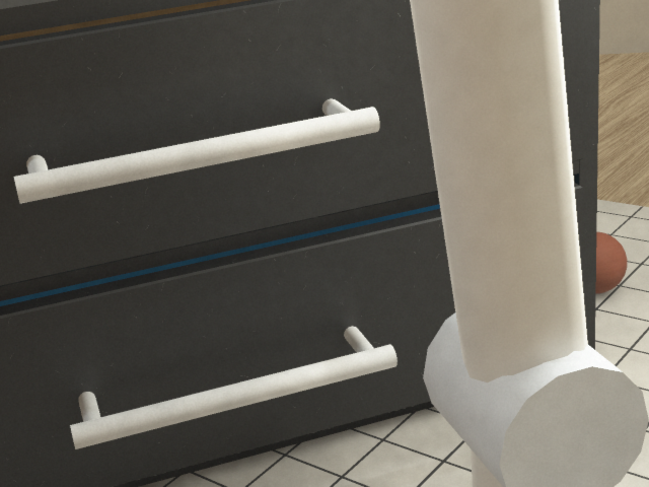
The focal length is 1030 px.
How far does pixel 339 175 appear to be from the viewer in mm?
483

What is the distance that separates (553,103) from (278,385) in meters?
0.210

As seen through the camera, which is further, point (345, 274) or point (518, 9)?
point (345, 274)

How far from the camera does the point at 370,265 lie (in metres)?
0.507

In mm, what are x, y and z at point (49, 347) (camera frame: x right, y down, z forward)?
(-126, 48, 466)

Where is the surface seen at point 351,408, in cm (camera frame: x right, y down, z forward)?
(1.4, 8.5, 53.3)

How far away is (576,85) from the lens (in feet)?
1.669

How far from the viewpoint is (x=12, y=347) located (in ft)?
1.510

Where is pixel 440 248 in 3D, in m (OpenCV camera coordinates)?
(0.058, 0.002, 0.516)

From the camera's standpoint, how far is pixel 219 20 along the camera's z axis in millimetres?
439

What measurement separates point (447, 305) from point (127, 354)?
0.542 ft

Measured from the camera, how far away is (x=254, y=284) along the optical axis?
489 millimetres

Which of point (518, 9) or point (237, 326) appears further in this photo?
point (237, 326)

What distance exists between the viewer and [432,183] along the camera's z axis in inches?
19.75

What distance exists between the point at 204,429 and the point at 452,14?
0.279 metres

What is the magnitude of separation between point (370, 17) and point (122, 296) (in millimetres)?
170

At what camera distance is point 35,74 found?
421 millimetres

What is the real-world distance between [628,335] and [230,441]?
0.253m

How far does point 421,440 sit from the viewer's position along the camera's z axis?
1.764ft

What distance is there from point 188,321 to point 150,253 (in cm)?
4.0
